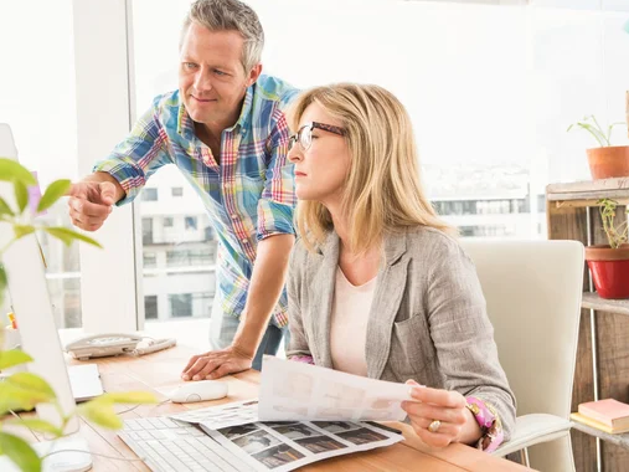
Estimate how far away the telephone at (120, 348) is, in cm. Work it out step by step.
Edge pixels: (65, 349), (176, 340)
True size parallel to the image plane ≈ 28.5 cm
Size in the image = √((176 - 65)² + (349 - 340)²) = 111 px
Focal length ≈ 710 px
Distance from the camera = focal length · true size / size in the image = 710 · 28.5 / 111 = 182.3 cm
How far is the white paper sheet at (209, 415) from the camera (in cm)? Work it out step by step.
Edge pixels: (171, 418), (257, 403)
True size parallel to the image plane ≈ 13.8 cm
Size in the image = √((257 - 171)² + (418 - 403)²) = 87 px
Distance from the camera = focal length · true size / size in the image = 710 · 13.8 / 87 = 112.6 cm
